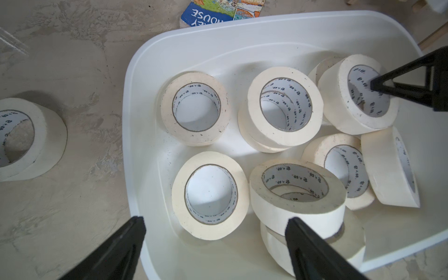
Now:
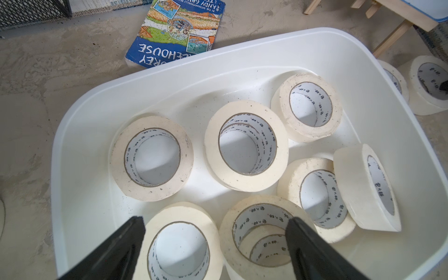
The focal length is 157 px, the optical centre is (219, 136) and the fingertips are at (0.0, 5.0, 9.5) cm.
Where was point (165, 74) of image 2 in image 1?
[219, 32]
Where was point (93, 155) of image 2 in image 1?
[148, 96]
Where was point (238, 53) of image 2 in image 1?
[286, 23]
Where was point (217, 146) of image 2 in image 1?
[259, 102]
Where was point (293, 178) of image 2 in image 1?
[320, 148]
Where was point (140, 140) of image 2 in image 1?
[184, 94]
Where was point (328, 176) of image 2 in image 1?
[352, 154]
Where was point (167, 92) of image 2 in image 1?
[215, 53]
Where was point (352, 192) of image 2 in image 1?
[378, 164]
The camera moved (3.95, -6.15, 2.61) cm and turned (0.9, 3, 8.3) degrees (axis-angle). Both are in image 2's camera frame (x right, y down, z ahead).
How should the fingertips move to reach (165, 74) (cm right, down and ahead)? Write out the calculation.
Same point in image 1: (219, 32)
Lens distortion: small, but non-square pixels can throw off triangulation
Depth by eye ≈ 20.9 cm
Right of the camera ≈ -7.2 cm
Down from the camera ≈ -7.7 cm
Offset = (right, down, depth) − fingertips = (-7.2, -7.7, 20.9) − (0.0, 5.0, 9.5) = (-7.2, -12.7, 11.4) cm
Would the fingertips close on that exact spot? no
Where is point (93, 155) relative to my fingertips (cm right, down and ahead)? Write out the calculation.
Same point in image 1: (148, 96)
Lens distortion: small, but non-square pixels can throw off triangulation
Depth by eye ≈ 21.1 cm
Right of the camera ≈ -17.0 cm
Down from the camera ≈ 2.4 cm
Offset = (right, down, depth) − fingertips = (-17.0, 2.4, 21.1) − (0.0, 5.0, 9.5) = (-17.0, -2.6, 11.6) cm
Would the fingertips close on that exact spot? no
